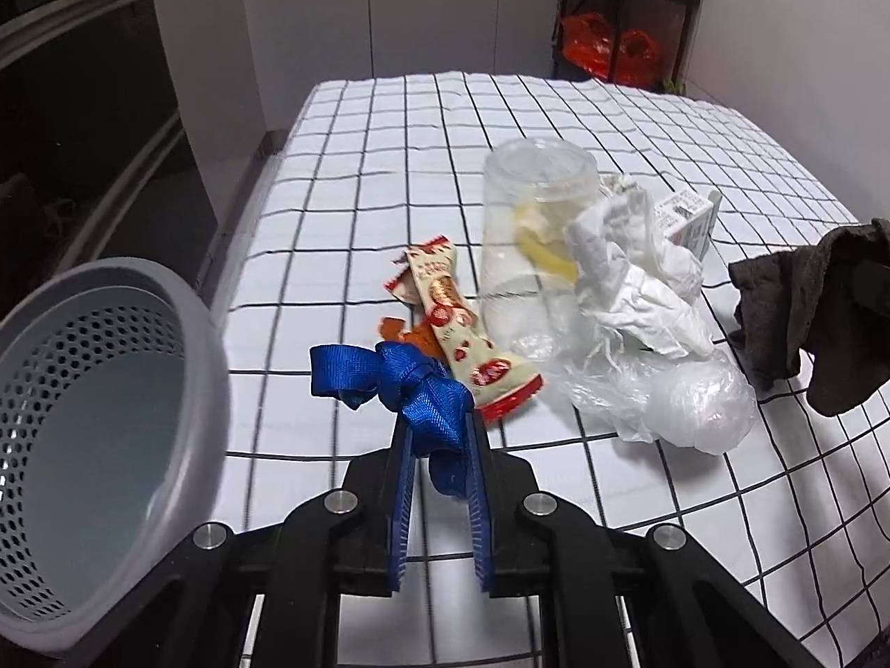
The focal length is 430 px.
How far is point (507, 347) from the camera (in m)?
0.223
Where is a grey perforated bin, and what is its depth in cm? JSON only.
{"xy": [86, 433], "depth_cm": 27.5}
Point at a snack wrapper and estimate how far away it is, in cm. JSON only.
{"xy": [502, 380], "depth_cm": 18.3}
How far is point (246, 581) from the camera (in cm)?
6.3
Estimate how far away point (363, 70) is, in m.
1.080
